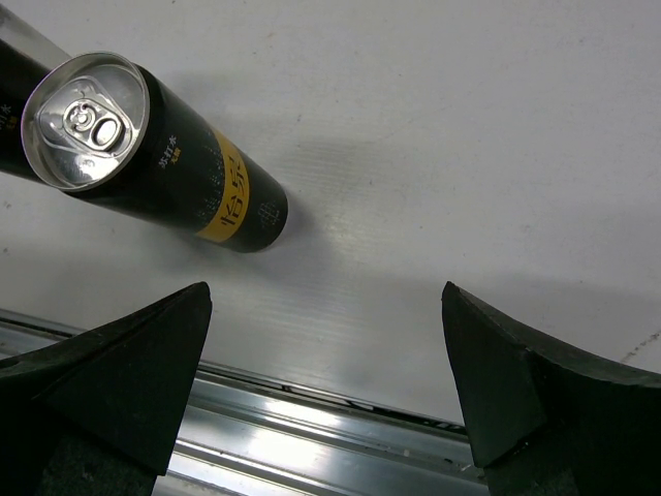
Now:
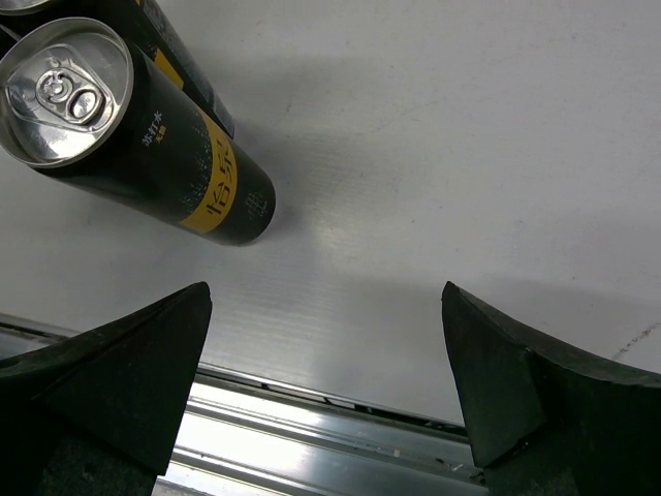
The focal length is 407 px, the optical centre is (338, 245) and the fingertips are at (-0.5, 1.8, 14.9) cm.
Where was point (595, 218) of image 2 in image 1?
[604, 221]
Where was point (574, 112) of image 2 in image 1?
[582, 116]
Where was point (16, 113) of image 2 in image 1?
[46, 141]
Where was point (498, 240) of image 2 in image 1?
[506, 243]
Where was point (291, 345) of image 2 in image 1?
[305, 348]
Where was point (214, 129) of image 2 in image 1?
[226, 146]
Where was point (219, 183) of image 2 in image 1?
[232, 196]
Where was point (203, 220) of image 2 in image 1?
[218, 231]
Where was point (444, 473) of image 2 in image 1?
[453, 473]
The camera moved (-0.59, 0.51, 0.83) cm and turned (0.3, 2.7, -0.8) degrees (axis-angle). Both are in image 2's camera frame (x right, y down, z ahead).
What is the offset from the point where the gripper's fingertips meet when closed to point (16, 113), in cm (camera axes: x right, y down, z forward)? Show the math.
Match in image 1: (46, 141)
Lens distortion: small
Without the rotation = (46, 141) rotated by (-0.3, -2.7, 0.8) degrees = (18, 135)
Disparity in y = 135 - 113 = 22 px
Pixels from centre = 135 - 245 = -110 px
Depth = (focal length * move down - pixels from centre * move ahead) / disparity = (407 * 0.51 - (-110) * 0.83) / 22 = (207.57 - (-91.3)) / 22 = 298.87 / 22 = 13.6 cm
Right of the camera ≈ -10.9 cm
Down from the camera ≈ -4.5 cm
Offset = (right, down, depth) - fingertips = (-10.9, -4.5, 13.6) - (-0.5, 1.8, 14.9) = (-10.4, -6.3, -1.3) cm
Between the fingers? no
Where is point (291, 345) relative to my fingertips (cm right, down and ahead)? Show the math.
Match in image 1: (305, 348)
Lens distortion: small
Without the rotation = (305, 348) rotated by (-0.3, -2.7, 0.8) degrees = (284, 350)
Disparity in x = 284 - 291 = -7 px, too small to triangulate
Depth ≈ 24.9 cm
Right of the camera = (x - centre x) * depth / focal length = (291 - 338) * 24.9 / 407 = -2.9 cm
Down from the camera = (y - centre y) * depth / focal length = (345 - 245) * 24.9 / 407 = 6.1 cm
Offset = (right, down, depth) - fingertips = (-2.9, 6.1, 24.9) - (-0.5, 1.8, 14.9) = (-2.4, 4.3, 10.0) cm
Between the fingers? no
